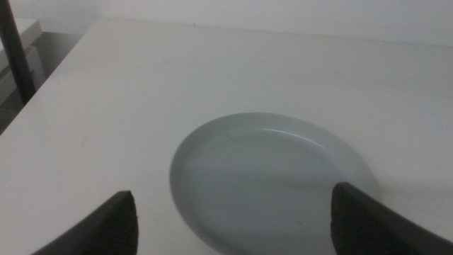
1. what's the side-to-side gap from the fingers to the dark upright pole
left 24.9cm
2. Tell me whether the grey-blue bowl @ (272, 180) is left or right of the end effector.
right
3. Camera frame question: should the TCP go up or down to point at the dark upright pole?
up
